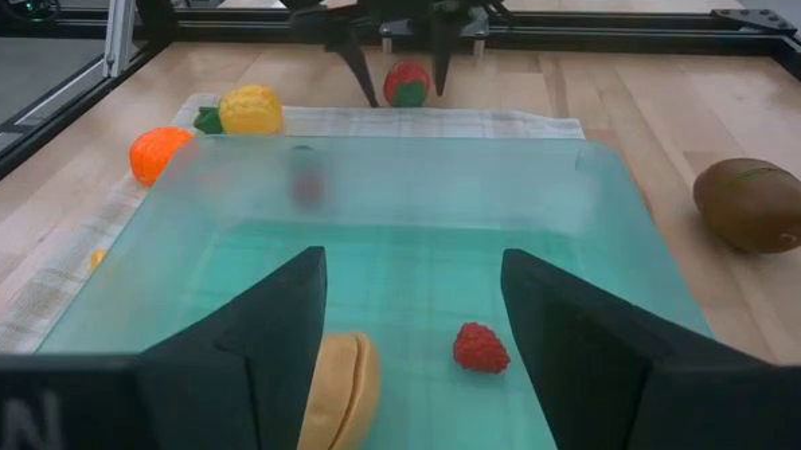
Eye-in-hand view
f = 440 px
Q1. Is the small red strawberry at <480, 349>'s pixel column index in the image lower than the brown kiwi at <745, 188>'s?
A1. Yes.

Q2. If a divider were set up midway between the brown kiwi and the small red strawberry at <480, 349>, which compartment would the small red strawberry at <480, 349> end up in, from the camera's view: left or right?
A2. Left.

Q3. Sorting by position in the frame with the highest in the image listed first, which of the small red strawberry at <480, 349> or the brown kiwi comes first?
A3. The brown kiwi.

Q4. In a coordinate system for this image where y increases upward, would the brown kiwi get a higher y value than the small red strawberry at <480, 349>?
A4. Yes.

